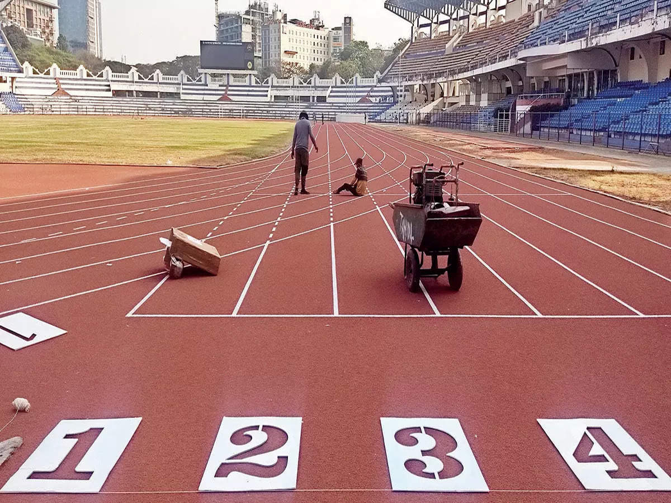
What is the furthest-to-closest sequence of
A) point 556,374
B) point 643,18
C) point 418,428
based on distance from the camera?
point 643,18
point 556,374
point 418,428

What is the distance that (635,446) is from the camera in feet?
14.1

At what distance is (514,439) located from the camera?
14.4 feet

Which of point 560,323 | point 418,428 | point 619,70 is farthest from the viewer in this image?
point 619,70

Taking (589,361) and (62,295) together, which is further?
(62,295)

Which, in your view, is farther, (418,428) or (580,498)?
(418,428)

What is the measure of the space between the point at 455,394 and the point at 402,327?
5.30 ft

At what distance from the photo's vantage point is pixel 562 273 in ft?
29.2

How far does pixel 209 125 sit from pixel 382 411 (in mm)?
59268

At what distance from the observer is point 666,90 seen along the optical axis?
3195 centimetres

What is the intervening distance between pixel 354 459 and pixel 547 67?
47292 mm

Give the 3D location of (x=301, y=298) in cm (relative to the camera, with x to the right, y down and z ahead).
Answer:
(-38, 52, 761)

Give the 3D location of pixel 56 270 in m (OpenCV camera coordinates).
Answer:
(-3.55, 0.25, 8.78)

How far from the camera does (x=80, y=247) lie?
10.2 m

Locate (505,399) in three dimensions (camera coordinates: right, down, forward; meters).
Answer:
(1.24, 1.07, 5.01)

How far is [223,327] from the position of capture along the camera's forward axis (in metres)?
6.60

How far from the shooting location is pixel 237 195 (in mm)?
16172

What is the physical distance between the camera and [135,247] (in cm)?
1023

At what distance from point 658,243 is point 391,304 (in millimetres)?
5554

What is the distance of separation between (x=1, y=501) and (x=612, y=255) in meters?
8.65

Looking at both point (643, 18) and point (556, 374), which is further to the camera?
point (643, 18)

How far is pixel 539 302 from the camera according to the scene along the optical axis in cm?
756

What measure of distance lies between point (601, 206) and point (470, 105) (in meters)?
56.3
